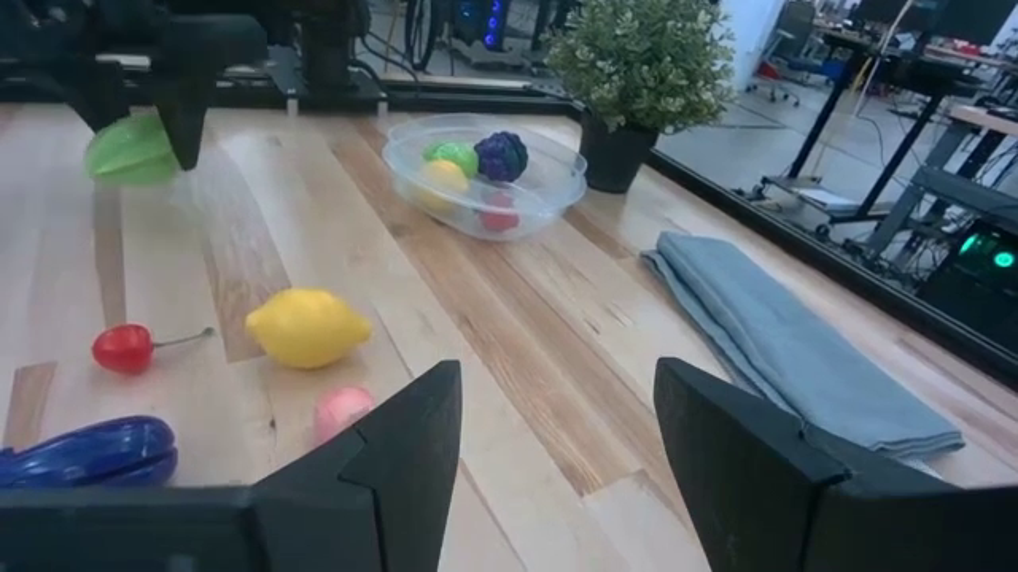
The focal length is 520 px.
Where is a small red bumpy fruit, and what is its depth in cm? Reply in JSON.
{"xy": [500, 221], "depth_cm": 42.1}
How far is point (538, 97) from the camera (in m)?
0.806
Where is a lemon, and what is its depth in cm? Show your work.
Pixel: (306, 326)
Endpoints: (270, 355), (342, 300)
Size in the image = √((342 − 270)² + (355 − 300)²) = 91 px
Real size ≈ 4.5 cm
Distance from the camera = focal length × real size ÷ size in the image = 520 × 4.5 ÷ 91 = 25.7 cm
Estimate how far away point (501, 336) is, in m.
0.340
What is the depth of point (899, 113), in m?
3.238
